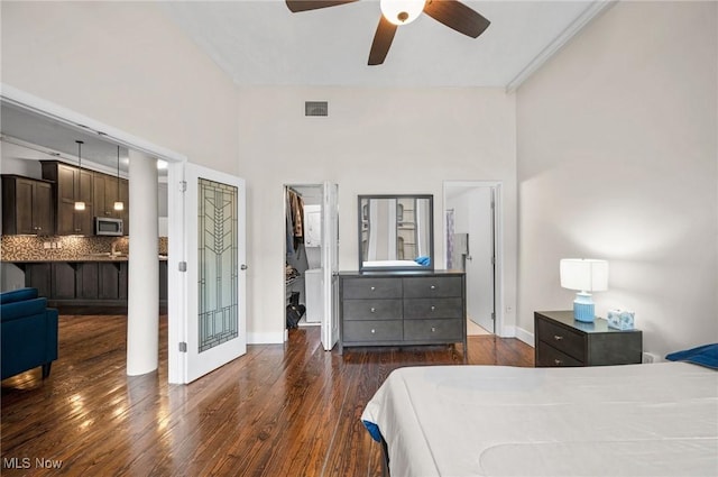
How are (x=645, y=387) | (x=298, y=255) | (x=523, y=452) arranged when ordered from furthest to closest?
1. (x=298, y=255)
2. (x=645, y=387)
3. (x=523, y=452)

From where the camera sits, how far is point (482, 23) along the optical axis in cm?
220

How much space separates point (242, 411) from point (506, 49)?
4167 mm

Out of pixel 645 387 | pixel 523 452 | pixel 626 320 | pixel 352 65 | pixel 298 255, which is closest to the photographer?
pixel 523 452

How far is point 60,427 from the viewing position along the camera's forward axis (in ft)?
7.41

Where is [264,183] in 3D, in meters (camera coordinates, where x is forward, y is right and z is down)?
(4.18, -1.21, -0.70)

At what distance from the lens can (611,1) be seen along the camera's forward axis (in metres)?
2.63

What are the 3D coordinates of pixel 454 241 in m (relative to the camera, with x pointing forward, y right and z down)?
(5.27, 1.54, 0.05)

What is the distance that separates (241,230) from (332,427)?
93.3 inches

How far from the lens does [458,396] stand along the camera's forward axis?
1.28 metres

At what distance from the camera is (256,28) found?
305 cm

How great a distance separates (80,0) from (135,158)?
1451 millimetres

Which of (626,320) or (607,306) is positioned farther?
(607,306)

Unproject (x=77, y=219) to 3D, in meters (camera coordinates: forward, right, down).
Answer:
(6.31, -5.40, -0.37)

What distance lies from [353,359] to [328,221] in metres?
1.54

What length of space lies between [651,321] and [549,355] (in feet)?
2.37

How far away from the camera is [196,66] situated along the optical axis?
3309 mm

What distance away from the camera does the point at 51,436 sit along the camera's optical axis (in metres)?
2.16

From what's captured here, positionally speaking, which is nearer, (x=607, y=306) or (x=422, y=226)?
(x=607, y=306)

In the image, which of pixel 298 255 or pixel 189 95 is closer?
pixel 189 95

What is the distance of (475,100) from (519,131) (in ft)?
2.27

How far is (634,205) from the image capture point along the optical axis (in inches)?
97.6

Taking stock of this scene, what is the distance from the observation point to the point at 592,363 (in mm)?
2230
